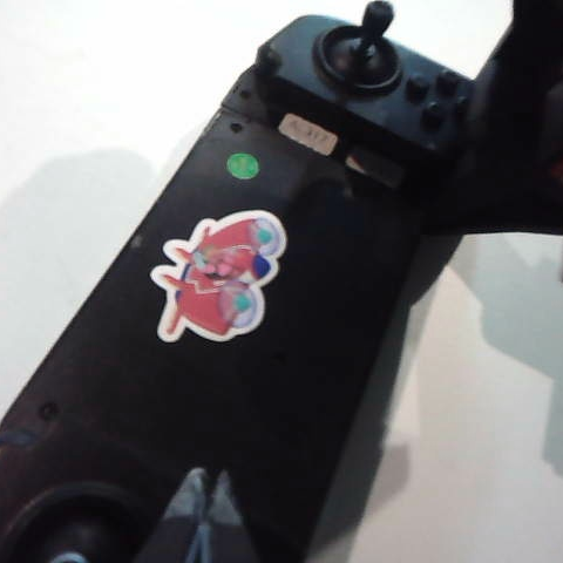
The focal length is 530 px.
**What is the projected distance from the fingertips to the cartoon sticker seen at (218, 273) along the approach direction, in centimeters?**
7.2 cm in the pointing direction.

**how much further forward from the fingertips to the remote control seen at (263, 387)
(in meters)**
Roughly 0.047 m ahead of the tips.

